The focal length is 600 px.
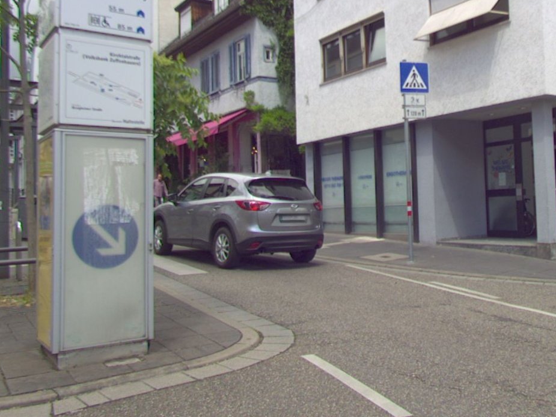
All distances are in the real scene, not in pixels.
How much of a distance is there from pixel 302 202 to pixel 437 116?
4.87 metres

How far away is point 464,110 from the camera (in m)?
13.1

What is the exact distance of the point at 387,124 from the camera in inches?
570

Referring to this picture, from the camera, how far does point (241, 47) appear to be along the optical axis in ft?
70.2

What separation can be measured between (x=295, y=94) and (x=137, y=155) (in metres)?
12.9

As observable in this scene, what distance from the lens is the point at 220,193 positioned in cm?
1064

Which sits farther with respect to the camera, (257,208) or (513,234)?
(513,234)

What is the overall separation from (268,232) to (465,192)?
592 cm

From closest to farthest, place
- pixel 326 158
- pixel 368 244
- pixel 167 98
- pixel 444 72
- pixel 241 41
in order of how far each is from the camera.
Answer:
pixel 167 98, pixel 444 72, pixel 368 244, pixel 326 158, pixel 241 41

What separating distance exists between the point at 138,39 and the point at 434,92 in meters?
8.64

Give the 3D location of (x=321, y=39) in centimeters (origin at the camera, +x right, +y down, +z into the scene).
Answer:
(122, -461, 1666)

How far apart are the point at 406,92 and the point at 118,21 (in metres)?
9.24

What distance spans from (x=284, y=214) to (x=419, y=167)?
4.68 metres

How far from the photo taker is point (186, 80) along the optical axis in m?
6.85

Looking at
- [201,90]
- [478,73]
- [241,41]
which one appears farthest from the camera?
[241,41]

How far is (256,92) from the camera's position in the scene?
20.6 metres

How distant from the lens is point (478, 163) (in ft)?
44.9

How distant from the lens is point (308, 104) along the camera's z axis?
17.1m

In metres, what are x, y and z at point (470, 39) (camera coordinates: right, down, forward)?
(3.86, -3.30, 11.46)

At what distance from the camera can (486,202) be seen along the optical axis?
1374 centimetres

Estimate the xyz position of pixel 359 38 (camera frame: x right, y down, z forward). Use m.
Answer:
(2.07, -4.20, 14.91)

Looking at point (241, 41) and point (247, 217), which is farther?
point (241, 41)

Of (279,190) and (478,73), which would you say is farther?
(478,73)
